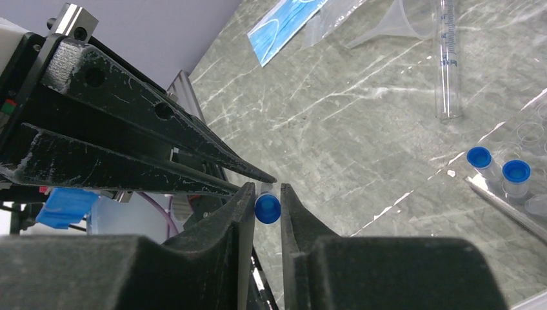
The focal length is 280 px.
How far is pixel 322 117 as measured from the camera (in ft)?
1.23

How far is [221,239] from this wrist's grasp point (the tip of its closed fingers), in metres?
0.08

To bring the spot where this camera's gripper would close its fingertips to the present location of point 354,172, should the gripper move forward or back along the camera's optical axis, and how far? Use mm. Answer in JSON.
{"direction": "forward", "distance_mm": 176}

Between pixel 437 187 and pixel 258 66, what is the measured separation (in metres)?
0.34

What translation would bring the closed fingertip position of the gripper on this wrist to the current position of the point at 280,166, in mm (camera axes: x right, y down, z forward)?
(8, 0, 252)

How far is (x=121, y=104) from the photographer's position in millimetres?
120

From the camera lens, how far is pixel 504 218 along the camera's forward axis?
22.9cm

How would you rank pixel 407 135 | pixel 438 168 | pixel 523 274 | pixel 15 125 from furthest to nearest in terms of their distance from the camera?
pixel 407 135
pixel 438 168
pixel 523 274
pixel 15 125

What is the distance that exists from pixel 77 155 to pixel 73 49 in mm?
41

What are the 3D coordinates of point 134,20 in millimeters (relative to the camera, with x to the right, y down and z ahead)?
(-282, -259, 543)

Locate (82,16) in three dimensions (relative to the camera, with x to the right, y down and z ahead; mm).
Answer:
(-82, -57, 115)

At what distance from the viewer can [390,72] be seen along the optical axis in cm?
32.5

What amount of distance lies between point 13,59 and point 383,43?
1.122 feet

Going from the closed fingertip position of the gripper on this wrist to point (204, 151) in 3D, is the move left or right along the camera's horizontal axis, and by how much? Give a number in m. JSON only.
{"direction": "left", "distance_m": 0.034}

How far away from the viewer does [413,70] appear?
1.009 ft

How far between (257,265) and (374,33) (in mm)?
338

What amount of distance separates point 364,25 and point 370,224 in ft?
0.83

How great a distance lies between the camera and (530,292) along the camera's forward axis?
0.686 ft

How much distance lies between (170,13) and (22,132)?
548mm

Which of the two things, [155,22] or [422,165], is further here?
[155,22]

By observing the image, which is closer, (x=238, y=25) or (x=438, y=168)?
(x=438, y=168)

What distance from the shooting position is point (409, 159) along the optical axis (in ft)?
0.95

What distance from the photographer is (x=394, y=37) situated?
33.2cm

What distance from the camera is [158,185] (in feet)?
0.46

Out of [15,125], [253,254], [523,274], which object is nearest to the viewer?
[15,125]

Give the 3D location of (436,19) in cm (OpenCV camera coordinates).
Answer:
(17.4, -14.7, 30.5)

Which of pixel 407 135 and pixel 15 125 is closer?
pixel 15 125
